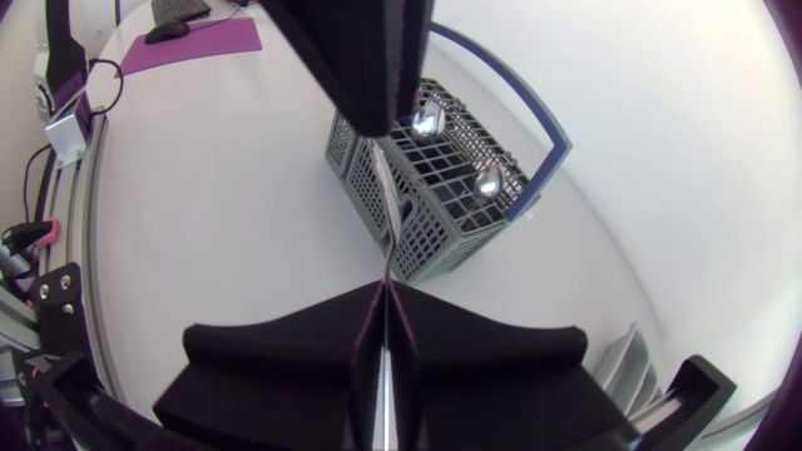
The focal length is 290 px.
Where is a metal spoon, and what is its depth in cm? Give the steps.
Position in the image: (430, 114)
Edge pixels: (412, 120), (445, 120)
Apparent span = 445 − 412 = 33 px
True span ≈ 3.1 cm
Distance from the camera = focal length × true span / apparent span = 290 × 3.1 / 33 = 27.2 cm
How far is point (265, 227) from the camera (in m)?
0.289
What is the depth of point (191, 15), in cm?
50.2
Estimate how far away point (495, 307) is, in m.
0.326
